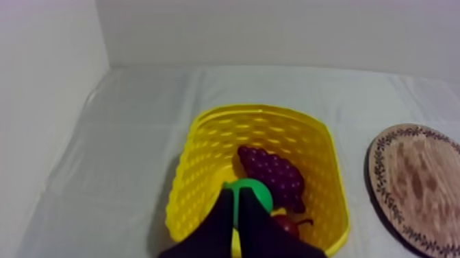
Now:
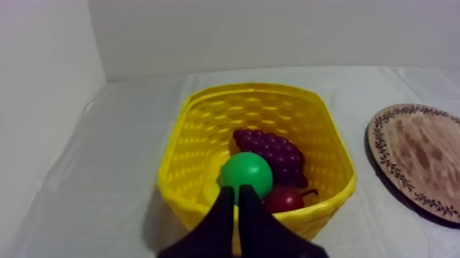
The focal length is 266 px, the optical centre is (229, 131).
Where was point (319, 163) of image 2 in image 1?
[318, 195]
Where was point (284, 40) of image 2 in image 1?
[295, 39]
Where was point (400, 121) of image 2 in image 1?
[401, 144]
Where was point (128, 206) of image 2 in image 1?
[133, 215]
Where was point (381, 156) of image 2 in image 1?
[378, 183]
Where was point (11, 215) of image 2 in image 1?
[18, 218]
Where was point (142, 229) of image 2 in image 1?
[148, 241]
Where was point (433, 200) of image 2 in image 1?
[419, 234]
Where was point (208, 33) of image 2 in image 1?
[217, 26]
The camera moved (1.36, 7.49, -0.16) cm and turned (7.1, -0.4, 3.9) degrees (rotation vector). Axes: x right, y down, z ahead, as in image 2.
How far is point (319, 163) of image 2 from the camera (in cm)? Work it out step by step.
Match in image 1: (318, 195)
Lens distortion: too large to triangulate
Estimated depth ≈ 31.6 cm
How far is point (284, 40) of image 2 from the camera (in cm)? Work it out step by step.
Match in image 1: (295, 39)
Lens distortion: too large to triangulate
Estimated depth ≈ 66.0 cm
